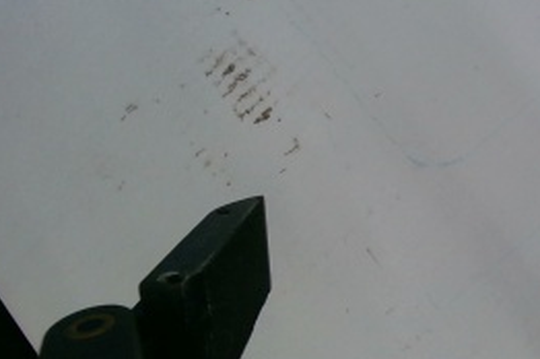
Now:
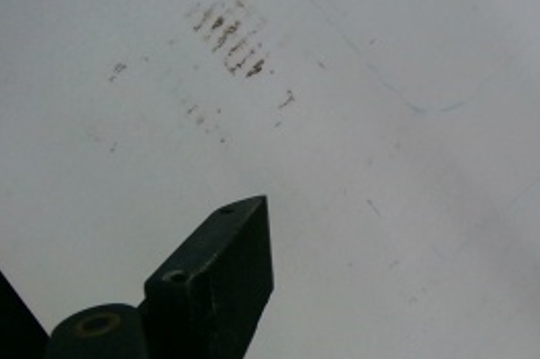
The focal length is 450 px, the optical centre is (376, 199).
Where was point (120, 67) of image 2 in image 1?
[132, 107]
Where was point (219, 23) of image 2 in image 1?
[230, 70]
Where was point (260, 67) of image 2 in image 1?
[268, 114]
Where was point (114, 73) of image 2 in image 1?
[125, 113]
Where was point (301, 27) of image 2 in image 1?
[310, 78]
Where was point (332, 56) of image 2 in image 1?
[338, 108]
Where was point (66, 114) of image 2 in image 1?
[76, 150]
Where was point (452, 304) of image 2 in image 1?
[445, 353]
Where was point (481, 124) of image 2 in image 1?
[478, 180]
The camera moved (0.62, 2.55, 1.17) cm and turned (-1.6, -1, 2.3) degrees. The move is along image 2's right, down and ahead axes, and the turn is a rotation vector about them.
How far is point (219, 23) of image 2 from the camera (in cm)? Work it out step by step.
Match in image 1: (230, 70)
Lens distortion: small
Corrected for the turn = (230, 70) rotated by (1.6, 1, -2.3) degrees = (232, 63)
Shift in y = 63 − 23 = 40 px
Pixels from centre = 63 − 199 = -136 px
Depth = (focal length × move down − pixels from centre × move ahead) ÷ shift = (450 × 2.55 − (-136) × 1.17) ÷ 40 = (1147.5 − (-159.12)) ÷ 40 = 1306.62 ÷ 40 = 32.7 cm
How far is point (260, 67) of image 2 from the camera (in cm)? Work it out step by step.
Match in image 1: (268, 114)
Lens distortion: small
Corrected for the turn = (268, 114) rotated by (1.6, 1, -2.3) degrees = (272, 106)
Shift in y = 106 − 67 = 39 px
Pixels from centre = 106 − 199 = -93 px
Depth = (focal length × move down − pixels from centre × move ahead) ÷ shift = (450 × 2.55 − (-93) × 1.17) ÷ 39 = (1147.5 − (-108.81)) ÷ 39 = 1256.31 ÷ 39 = 32.2 cm
